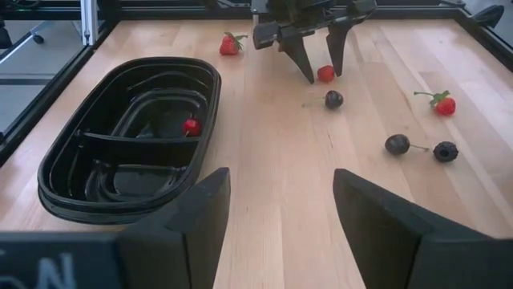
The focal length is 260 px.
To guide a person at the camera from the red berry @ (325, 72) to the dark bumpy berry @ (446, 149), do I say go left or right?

Right

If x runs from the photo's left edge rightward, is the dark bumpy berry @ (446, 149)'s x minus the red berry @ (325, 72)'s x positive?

Yes

